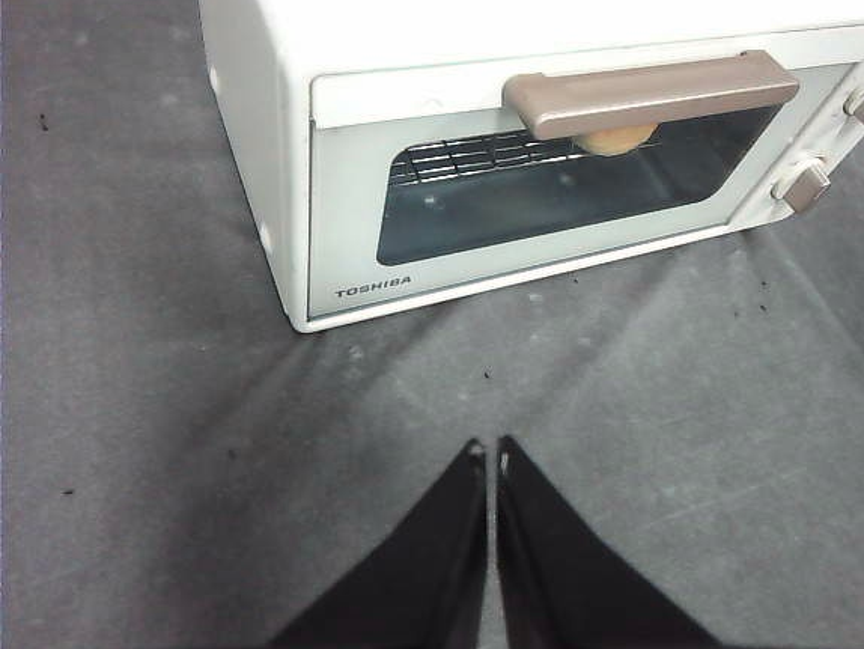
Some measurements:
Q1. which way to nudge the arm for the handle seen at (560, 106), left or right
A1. right

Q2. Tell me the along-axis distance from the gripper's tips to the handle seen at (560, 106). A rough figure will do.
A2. 6 inches

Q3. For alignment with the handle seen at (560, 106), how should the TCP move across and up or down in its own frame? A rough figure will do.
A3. right: 1 inch; up: 2 inches

